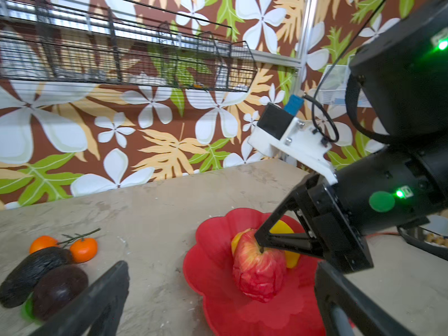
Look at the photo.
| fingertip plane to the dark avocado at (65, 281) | 9.5 cm. |
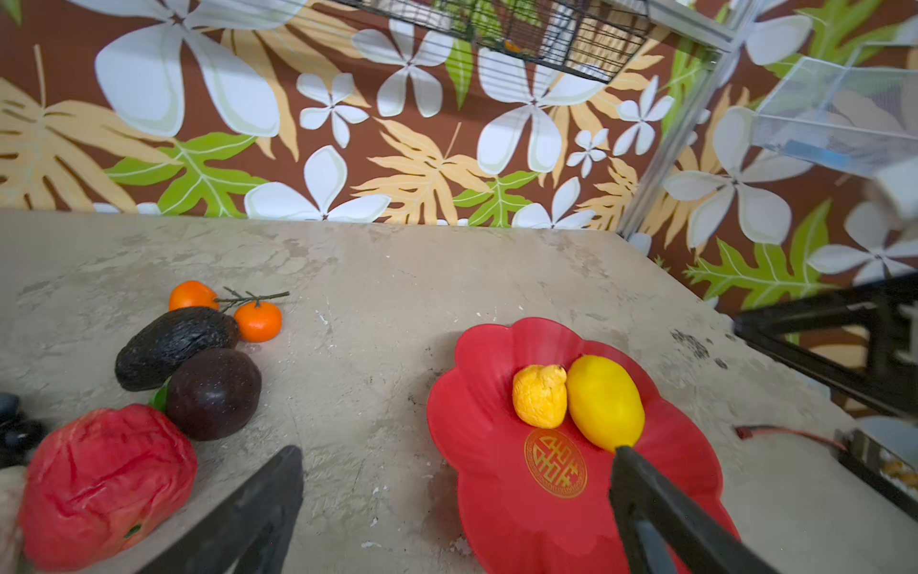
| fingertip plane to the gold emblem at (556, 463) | 13.3 cm. |
